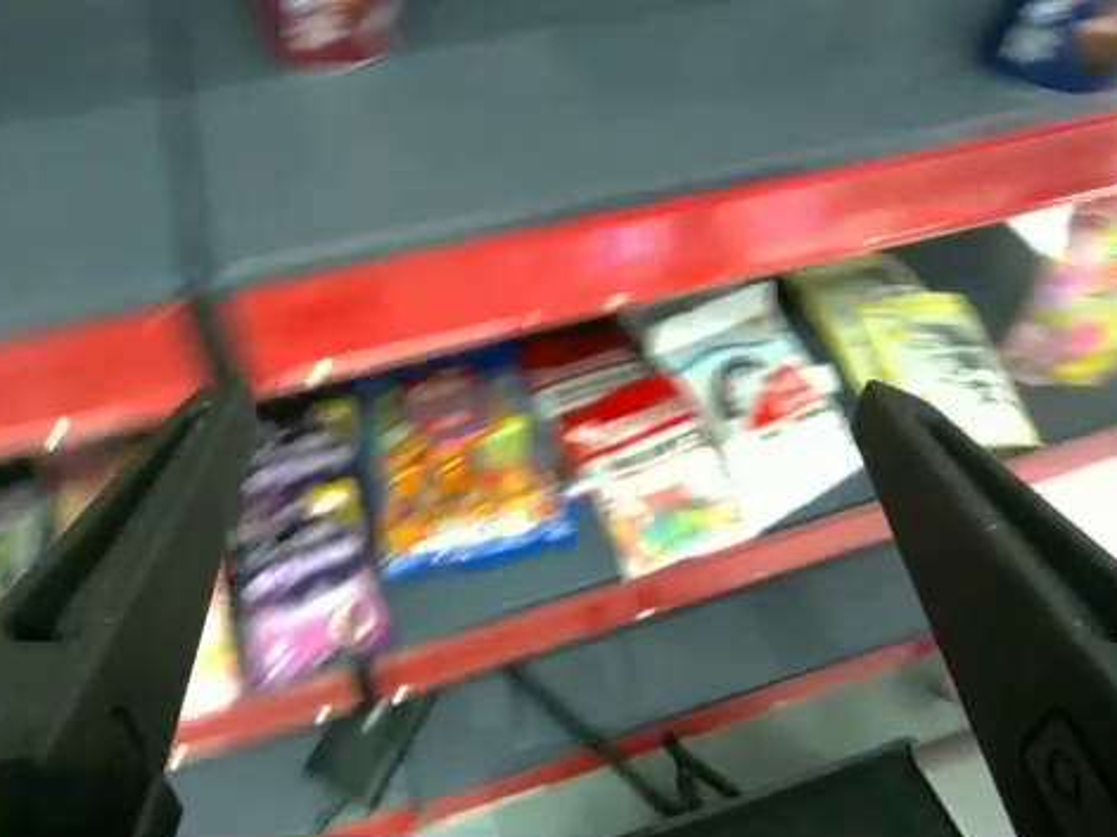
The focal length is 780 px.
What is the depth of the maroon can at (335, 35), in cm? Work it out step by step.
Real size ≈ 5.7 cm
Edges: (271, 35), (392, 35)
Apparent size = 392 - 271 = 121 px
Depth = focal length · real size / apparent size = 780 · 5.7 / 121 = 36.7 cm
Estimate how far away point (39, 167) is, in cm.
33.2
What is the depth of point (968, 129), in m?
0.338
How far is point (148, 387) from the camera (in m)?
0.294
